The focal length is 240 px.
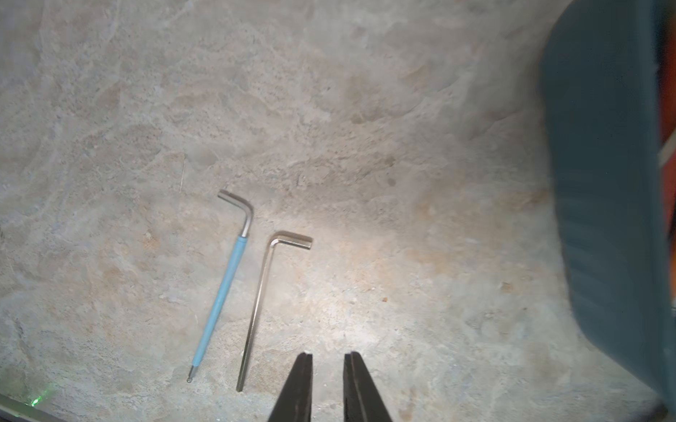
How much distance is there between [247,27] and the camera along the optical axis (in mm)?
162

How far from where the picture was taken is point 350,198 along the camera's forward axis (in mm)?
173

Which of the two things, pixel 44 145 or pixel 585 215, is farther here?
pixel 44 145

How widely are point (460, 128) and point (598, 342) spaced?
15.5 centimetres

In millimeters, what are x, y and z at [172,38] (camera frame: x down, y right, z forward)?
(-108, -112, 164)

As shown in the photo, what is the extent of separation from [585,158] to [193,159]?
0.783 feet

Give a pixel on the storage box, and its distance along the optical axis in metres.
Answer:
(607, 183), 0.125 metres

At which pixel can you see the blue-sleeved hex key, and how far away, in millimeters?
(223, 291), 179 millimeters

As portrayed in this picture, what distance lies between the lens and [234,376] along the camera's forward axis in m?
0.192

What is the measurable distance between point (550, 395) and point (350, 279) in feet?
0.577

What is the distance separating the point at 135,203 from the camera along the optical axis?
177 mm

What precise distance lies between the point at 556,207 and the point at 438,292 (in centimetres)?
9.4

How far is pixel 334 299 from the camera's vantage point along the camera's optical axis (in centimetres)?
18.2

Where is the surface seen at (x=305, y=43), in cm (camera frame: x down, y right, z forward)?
(-10.2, -2.1, 16.3)

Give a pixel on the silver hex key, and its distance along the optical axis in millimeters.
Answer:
[260,303], 181 millimeters

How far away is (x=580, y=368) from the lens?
0.602ft

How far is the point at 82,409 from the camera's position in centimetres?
20.0

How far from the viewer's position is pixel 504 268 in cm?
17.6

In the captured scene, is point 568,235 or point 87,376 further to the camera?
point 87,376
